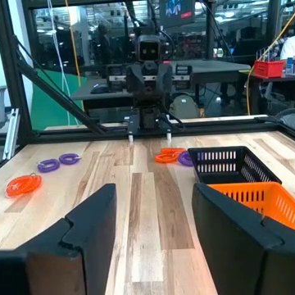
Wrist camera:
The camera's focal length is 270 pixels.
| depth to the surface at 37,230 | 0.4m. |
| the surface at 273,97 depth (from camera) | 2.7m. |
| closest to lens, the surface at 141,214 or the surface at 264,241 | The surface at 264,241. |
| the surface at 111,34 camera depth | 3.7m. |
